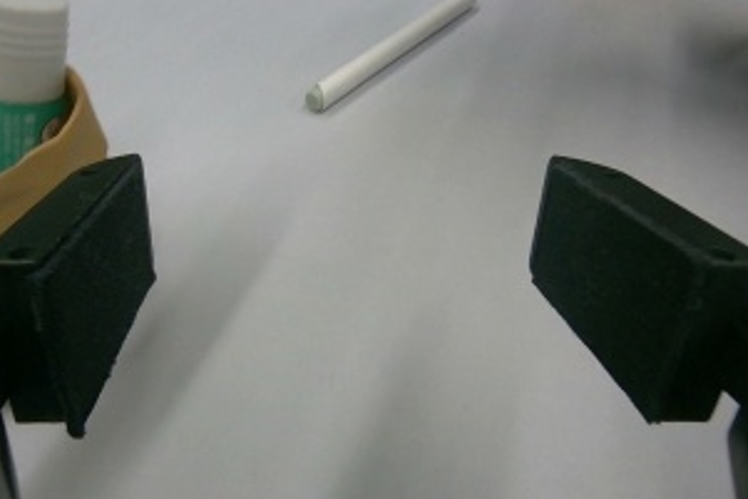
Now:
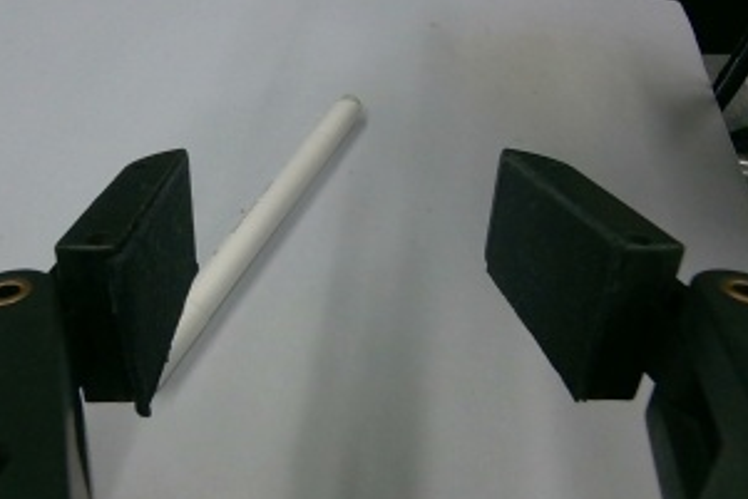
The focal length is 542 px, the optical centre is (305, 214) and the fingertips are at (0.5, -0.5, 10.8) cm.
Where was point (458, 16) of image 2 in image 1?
out of view
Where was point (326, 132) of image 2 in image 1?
[448, 6]
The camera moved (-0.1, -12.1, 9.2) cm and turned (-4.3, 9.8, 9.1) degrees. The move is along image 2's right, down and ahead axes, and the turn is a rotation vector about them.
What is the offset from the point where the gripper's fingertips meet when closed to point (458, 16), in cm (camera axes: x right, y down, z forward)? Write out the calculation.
Match in image 1: out of view, so can't triangulate
Depth ~ 29.5 cm
Right of the camera = (x - centre x) * depth / focal length = (458 - 305) * 29.5 / 542 = 8.3 cm
Down from the camera = (y - centre y) * depth / focal length = (16 - 214) * 29.5 / 542 = -10.8 cm
From the fingertips = (right, down, depth) - fingertips = (8.3, -10.8, 29.5) - (0.5, -0.5, 10.8) = (7.8, -10.3, 18.7) cm
Between the fingers? no
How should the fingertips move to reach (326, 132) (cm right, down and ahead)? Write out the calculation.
Match in image 1: (448, 6)
Lens distortion: small
With the camera's turn undone = (448, 6) rotated by (4.3, -9.8, -9.1) degrees = (318, -49)
Shift in y = -49 - 132 = -181 px
Pixels from centre = -49 - 214 = -263 px
Depth = (focal length * move down - pixels from centre * move ahead) / shift = (542 * (-12.1) - (-263) * 9.2) / (-181) = (-6558.2 - (-2419.6)) / (-181) = -4138.6 / (-181) = 22.9 cm
Right of the camera = (x - centre x) * depth / focal length = (326 - 305) * 22.9 / 542 = 0.9 cm
Down from the camera = (y - centre y) * depth / focal length = (132 - 214) * 22.9 / 542 = -3.5 cm
From the fingertips = (right, down, depth) - fingertips = (0.9, -3.5, 22.9) - (0.5, -0.5, 10.8) = (0.4, -3.0, 12.1) cm
Between the fingers? no
